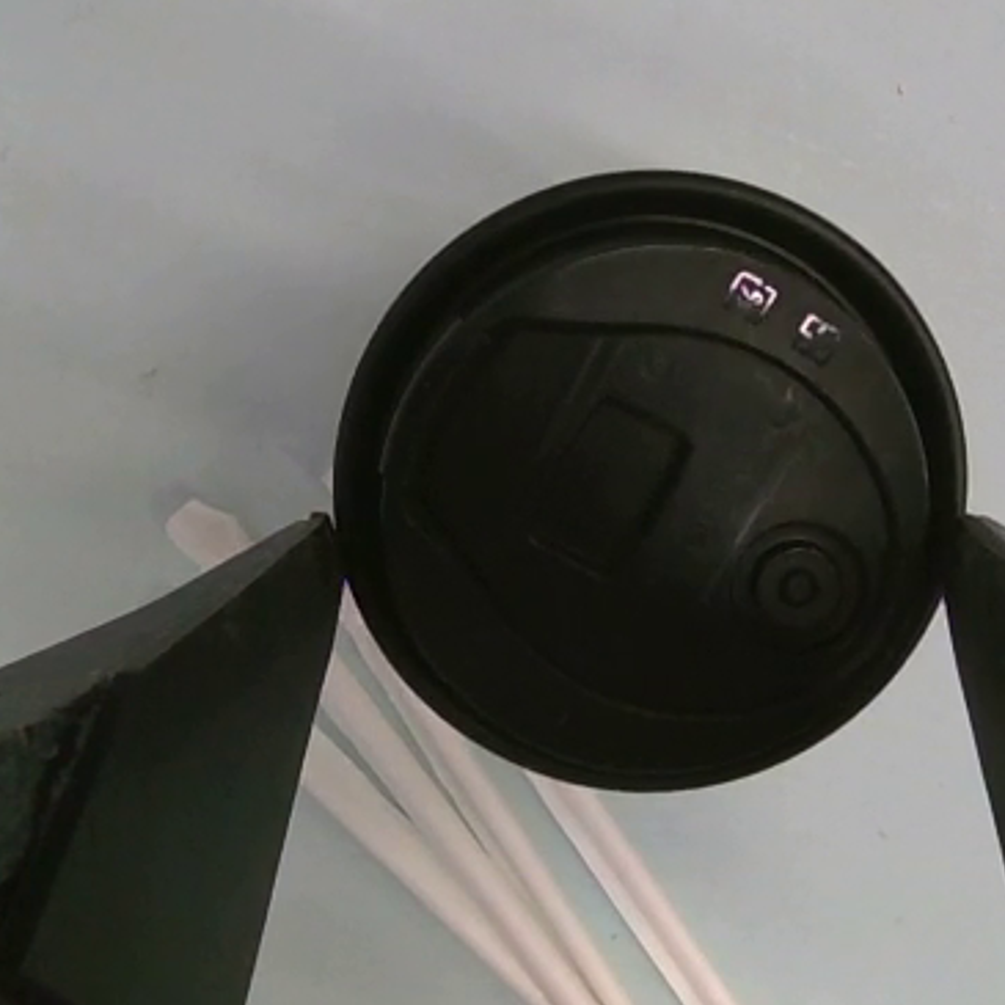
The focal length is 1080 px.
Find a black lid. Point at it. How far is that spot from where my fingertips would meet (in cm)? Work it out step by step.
Where the fingertips would meet: at (637, 547), depth ≈ 14.9 cm
Black lid: at (651, 452), depth ≈ 14.0 cm
Ahead = object depth − fingertip depth = 14.0 − 14.9 = -0.9 cm
Right of the fingertips ≈ 0.2 cm
Down from the fingertips ≈ -1.3 cm
Straight-line distance = √(ahead² + right² + down²) = √((-0.9)² + 0.2² + (-1.3)²) = 1.6 cm
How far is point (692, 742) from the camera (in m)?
0.147
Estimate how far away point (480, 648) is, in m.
0.144
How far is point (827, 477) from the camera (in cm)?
14.2
